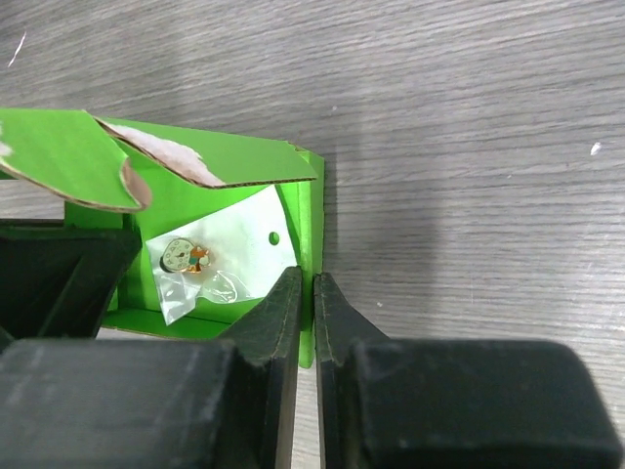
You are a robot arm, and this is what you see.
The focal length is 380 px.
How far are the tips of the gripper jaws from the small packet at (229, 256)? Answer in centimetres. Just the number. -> 4.2
